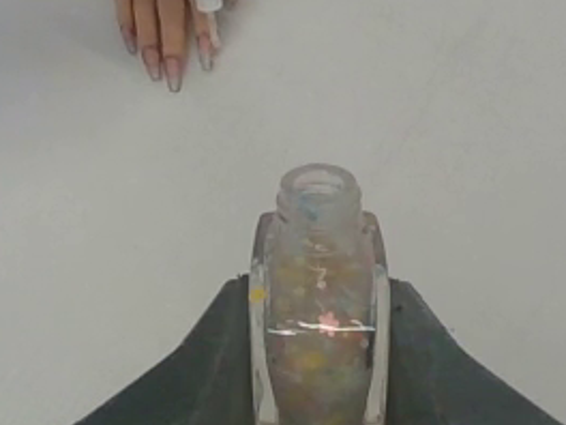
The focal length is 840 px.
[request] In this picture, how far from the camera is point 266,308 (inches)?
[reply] Roughly 4.8 inches.
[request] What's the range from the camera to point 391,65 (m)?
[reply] Roughly 0.543 meters from the viewpoint.
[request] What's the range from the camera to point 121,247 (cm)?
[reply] Roughly 48.5 centimeters from the viewpoint.
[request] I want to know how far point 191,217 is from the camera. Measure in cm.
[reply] Estimated at 49.3 centimeters.
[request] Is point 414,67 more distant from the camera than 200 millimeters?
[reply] Yes.
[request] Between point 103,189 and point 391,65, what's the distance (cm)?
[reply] 19.9 centimeters
